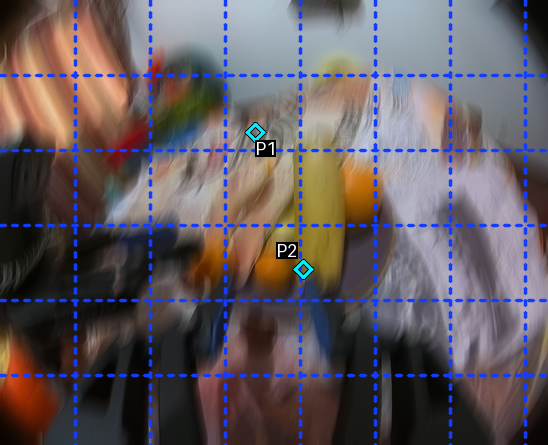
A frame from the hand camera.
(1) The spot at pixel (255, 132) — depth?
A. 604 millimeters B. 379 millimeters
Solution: B
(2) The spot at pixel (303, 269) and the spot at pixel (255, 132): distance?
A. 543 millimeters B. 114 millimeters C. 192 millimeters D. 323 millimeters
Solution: D
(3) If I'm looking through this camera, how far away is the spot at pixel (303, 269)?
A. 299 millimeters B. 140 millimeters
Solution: B
